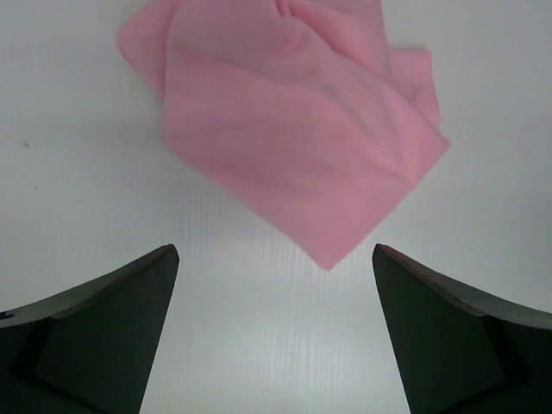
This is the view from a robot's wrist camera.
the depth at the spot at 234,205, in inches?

11.0 inches

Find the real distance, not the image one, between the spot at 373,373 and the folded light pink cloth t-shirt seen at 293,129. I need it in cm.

24.7 centimetres

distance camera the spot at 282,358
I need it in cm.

32.2 centimetres

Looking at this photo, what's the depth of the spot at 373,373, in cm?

33.2 centimetres

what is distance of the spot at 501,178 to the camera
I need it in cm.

28.6 centimetres

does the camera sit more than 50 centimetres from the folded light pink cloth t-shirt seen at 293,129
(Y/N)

N

